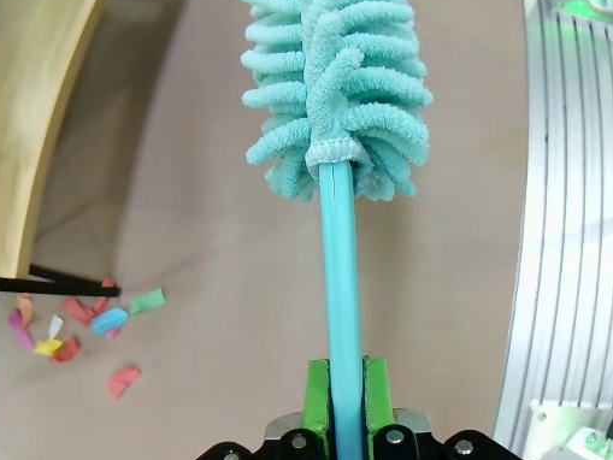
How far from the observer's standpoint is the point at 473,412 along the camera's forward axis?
36.7cm

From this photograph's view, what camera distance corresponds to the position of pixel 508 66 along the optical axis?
0.416 metres

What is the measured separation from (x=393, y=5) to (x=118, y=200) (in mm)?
406

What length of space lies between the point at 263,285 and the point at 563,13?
630 mm

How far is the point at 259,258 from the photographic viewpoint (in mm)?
421

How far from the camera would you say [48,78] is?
0.306m

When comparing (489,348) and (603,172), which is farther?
(603,172)

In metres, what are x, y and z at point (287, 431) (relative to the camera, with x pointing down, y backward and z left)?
(0.053, -0.107, 0.005)

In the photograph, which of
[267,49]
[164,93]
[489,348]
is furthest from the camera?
[164,93]

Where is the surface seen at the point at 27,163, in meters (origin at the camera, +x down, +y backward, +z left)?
(-0.056, -0.296, 0.221)

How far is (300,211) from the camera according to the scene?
42.2cm

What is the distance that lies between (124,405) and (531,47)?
0.727 metres

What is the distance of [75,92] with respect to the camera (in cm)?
49.4

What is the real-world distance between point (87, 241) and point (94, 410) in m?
0.190

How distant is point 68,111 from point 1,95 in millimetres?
182

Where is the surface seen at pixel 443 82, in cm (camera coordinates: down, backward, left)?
(-15.5, -42.3, -14.0)

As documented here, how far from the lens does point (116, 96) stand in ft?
1.574

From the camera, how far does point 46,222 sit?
469 mm

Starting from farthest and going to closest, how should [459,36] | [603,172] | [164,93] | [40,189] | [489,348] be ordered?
[603,172]
[164,93]
[459,36]
[489,348]
[40,189]

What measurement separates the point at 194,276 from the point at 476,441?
368mm

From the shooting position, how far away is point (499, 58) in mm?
419

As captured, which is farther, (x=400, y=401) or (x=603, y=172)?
(x=603, y=172)

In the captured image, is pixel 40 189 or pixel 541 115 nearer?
pixel 40 189
